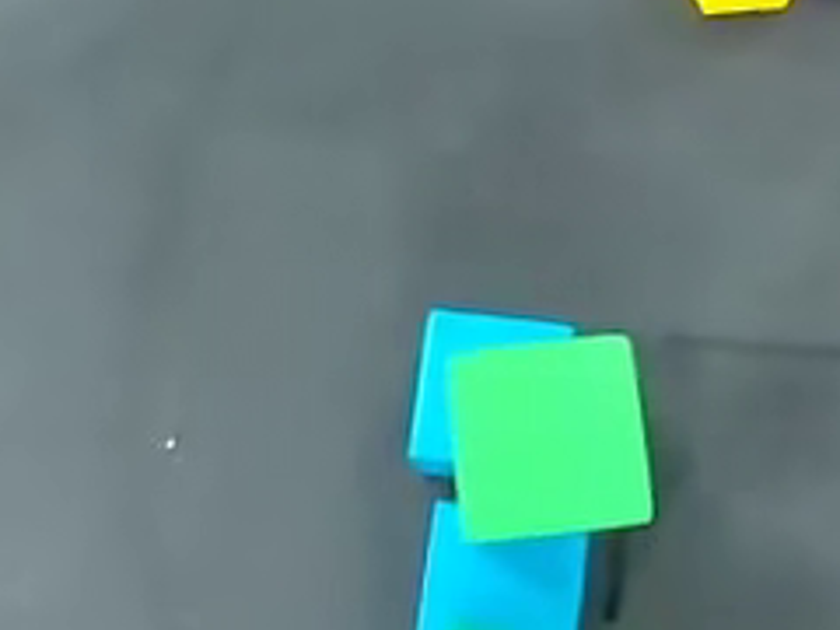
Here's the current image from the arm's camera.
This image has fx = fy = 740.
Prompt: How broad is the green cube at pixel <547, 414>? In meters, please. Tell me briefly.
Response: My estimate is 0.028 m.

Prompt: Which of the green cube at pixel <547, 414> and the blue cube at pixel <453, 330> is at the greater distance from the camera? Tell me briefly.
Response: The blue cube, I'd say.

